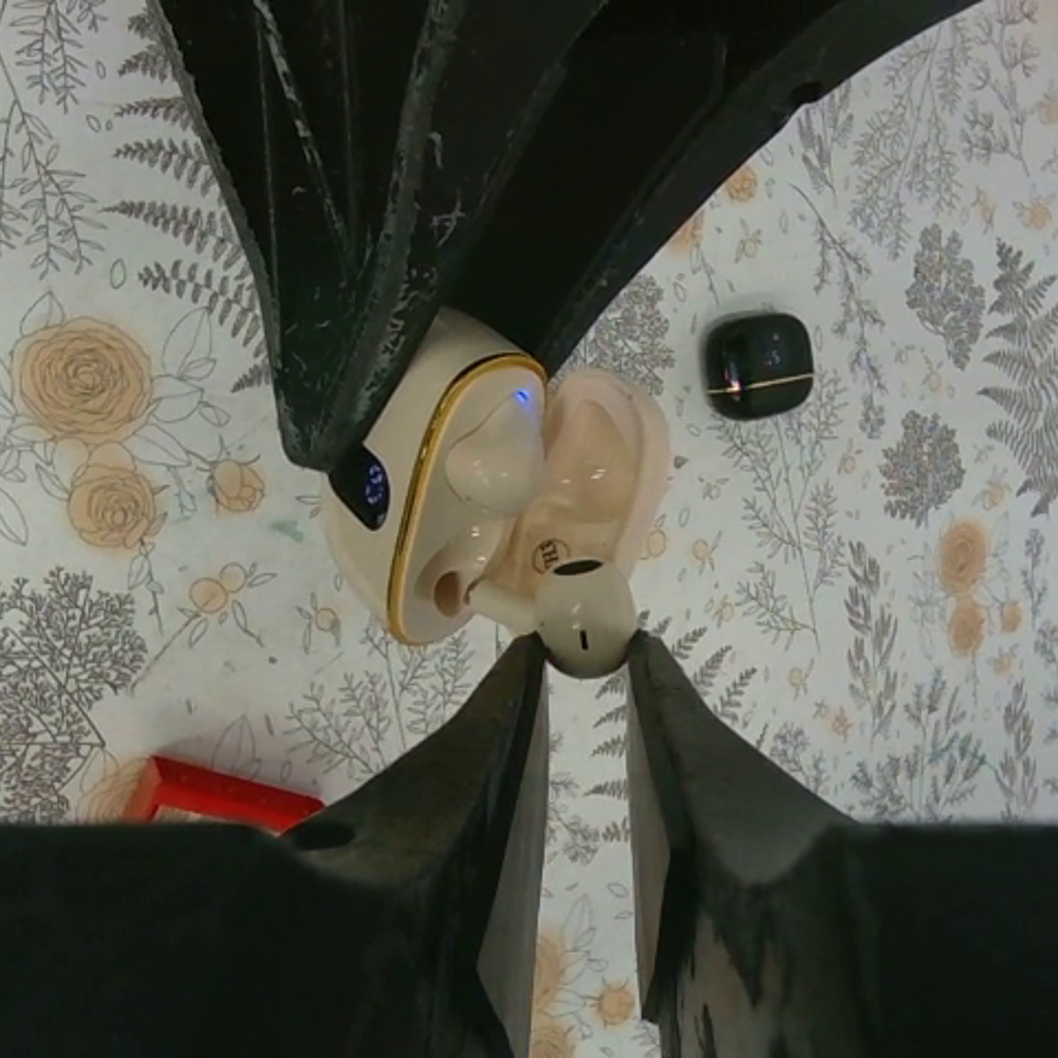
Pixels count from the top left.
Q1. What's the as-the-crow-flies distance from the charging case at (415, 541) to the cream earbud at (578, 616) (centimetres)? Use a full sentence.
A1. The real-world distance between the charging case at (415, 541) and the cream earbud at (578, 616) is approximately 2.7 cm.

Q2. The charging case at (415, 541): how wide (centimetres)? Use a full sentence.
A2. The real-world width of the charging case at (415, 541) is close to 4.7 cm.

